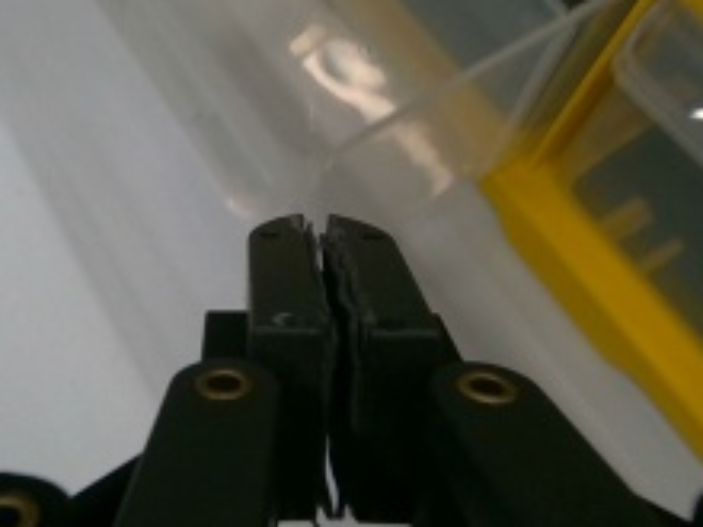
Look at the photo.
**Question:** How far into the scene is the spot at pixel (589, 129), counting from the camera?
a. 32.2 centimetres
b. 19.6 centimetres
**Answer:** b

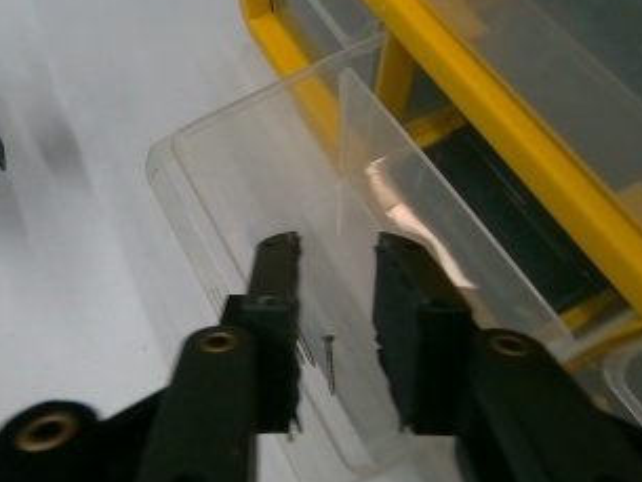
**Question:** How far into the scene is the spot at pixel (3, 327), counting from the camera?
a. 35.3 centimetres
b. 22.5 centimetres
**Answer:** b

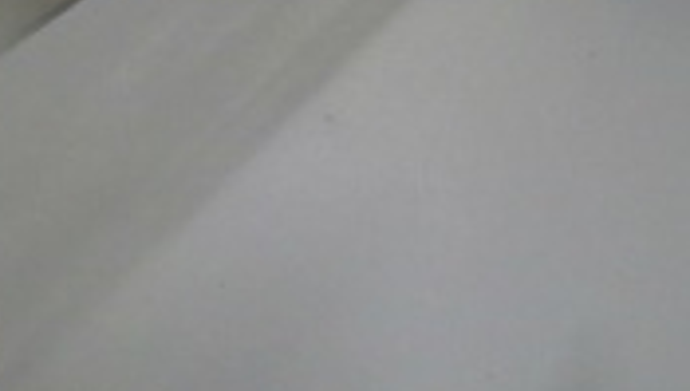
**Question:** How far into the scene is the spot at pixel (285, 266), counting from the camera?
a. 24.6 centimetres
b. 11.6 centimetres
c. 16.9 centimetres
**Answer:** c

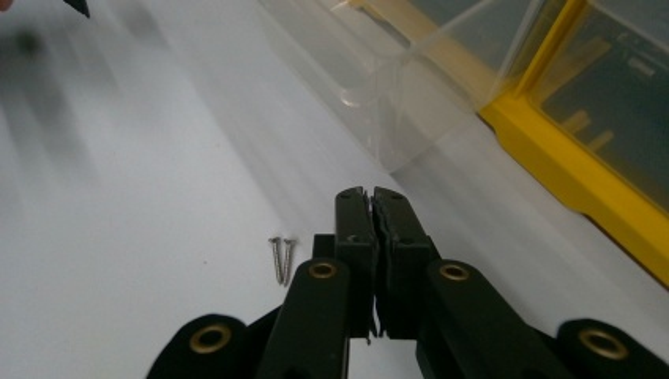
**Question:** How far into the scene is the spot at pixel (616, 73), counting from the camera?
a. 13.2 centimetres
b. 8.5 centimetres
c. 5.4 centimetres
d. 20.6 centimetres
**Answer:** a

